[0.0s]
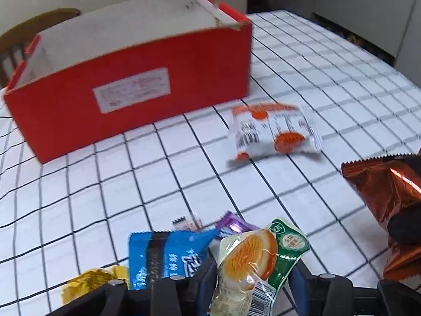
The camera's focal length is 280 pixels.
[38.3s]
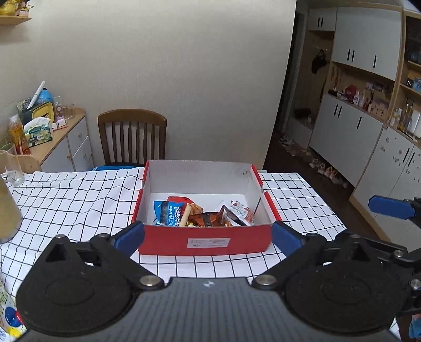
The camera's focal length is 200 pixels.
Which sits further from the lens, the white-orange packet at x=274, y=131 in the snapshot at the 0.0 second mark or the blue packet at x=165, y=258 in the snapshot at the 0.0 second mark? the white-orange packet
